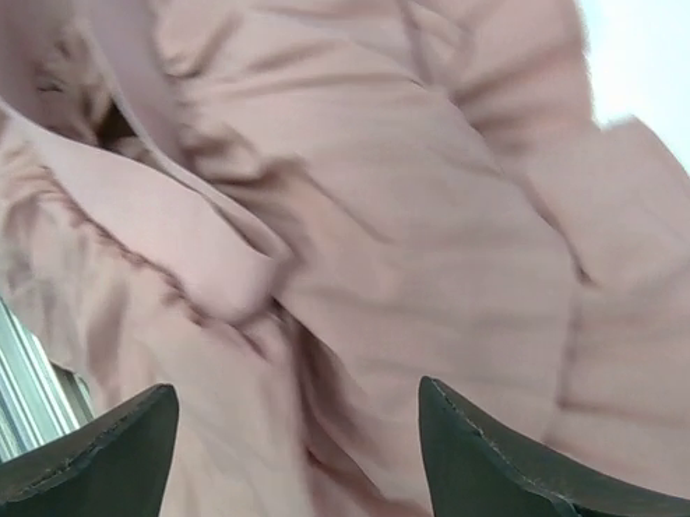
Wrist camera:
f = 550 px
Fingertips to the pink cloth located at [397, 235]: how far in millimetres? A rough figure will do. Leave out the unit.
79

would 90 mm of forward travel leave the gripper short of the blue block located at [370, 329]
Blue block not found.

